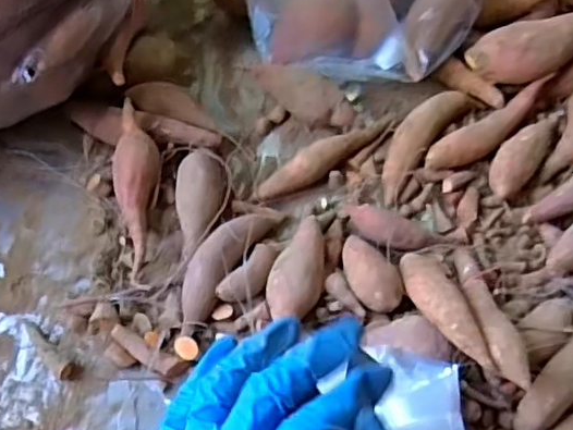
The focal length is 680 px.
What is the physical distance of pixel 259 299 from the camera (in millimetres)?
490

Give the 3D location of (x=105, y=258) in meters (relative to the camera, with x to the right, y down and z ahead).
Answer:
(-0.138, 0.033, 0.512)

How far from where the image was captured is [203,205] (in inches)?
20.41

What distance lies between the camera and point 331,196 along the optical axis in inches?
22.19

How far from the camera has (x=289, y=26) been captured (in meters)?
0.59

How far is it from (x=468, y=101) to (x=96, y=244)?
347 millimetres

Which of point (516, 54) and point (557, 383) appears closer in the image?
point (557, 383)

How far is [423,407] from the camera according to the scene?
43.4 centimetres

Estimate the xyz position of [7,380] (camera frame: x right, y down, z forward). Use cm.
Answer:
(-19.7, 11.7, 47.1)

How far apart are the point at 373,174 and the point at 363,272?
110 mm

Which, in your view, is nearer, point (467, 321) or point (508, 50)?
point (467, 321)

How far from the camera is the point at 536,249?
546mm

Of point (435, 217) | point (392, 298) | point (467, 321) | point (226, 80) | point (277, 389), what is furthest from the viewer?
point (226, 80)

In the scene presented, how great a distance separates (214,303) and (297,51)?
240 millimetres

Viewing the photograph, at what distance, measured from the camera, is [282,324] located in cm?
31.0

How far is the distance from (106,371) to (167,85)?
244 mm

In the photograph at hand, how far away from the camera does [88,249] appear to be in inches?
20.36

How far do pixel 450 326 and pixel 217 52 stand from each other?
342 mm

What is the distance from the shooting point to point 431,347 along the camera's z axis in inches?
18.11

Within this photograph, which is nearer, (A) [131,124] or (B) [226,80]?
(A) [131,124]

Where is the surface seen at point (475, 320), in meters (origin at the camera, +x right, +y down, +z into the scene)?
(0.127, 0.071, 0.451)

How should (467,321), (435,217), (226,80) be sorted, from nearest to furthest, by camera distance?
(467,321)
(435,217)
(226,80)
